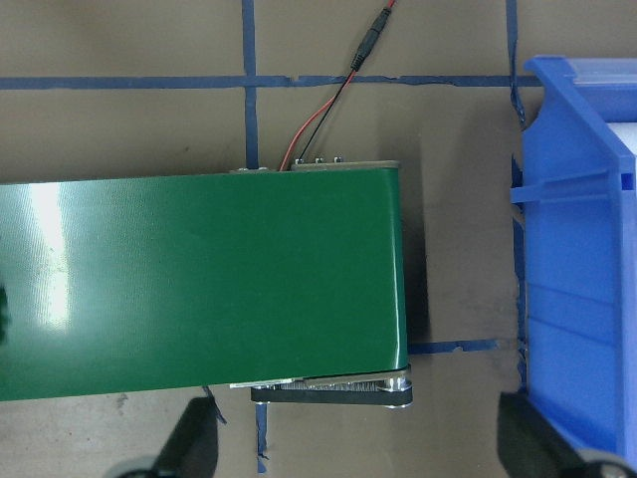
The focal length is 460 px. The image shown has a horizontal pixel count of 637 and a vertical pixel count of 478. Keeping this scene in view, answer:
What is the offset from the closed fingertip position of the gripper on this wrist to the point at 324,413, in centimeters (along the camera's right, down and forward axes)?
(-0.8, 9.7, 25.1)

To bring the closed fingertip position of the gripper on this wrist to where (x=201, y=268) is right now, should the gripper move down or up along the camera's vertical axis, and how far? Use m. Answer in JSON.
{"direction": "up", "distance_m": 0.037}

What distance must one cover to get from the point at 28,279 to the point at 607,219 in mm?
391

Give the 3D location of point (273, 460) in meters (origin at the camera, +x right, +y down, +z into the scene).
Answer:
(-0.042, 0.195, 0.408)

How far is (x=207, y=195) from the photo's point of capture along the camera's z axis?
0.33m

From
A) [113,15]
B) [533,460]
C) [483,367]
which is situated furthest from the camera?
[483,367]

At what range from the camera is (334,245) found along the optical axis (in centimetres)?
33.8

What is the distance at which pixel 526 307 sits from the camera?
0.42 metres

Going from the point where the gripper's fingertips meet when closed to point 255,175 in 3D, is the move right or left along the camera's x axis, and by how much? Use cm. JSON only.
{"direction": "left", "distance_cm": 5.8}

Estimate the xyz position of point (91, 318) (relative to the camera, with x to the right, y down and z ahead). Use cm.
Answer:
(-16.0, 5.5, 32.3)

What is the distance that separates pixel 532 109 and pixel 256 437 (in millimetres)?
384

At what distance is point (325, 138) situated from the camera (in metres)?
0.40

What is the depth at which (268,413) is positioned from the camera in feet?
1.33

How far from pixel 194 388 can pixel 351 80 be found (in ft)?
0.99

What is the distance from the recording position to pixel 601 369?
0.32m

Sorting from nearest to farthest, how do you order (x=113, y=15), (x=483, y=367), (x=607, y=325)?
(x=607, y=325) < (x=113, y=15) < (x=483, y=367)

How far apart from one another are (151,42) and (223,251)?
7.76 inches

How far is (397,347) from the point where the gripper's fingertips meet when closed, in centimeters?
18.8

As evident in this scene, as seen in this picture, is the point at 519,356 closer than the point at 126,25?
No

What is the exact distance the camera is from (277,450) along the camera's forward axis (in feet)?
1.34

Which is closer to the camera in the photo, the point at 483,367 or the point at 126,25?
the point at 126,25

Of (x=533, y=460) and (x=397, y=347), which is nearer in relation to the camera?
(x=533, y=460)

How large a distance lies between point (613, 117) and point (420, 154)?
0.16 m

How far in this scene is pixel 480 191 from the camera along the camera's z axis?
417 mm

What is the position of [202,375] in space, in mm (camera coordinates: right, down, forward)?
(-84, 97, 328)

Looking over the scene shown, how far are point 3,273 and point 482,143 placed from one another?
39.2 centimetres

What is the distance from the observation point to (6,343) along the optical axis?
318 mm
